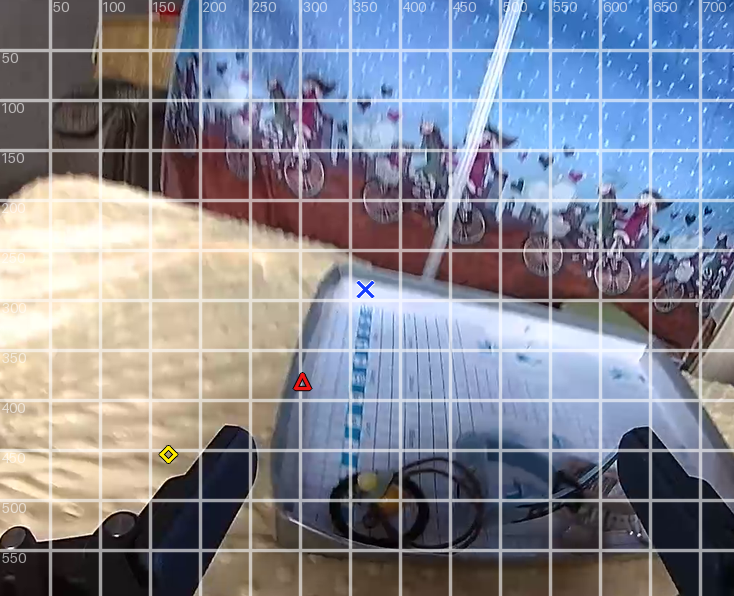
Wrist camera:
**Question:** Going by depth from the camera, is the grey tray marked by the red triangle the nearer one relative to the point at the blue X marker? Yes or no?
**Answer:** yes

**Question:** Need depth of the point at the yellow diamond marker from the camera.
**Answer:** 8.2 inches

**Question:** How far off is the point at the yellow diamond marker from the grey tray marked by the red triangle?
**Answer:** 4.0 inches

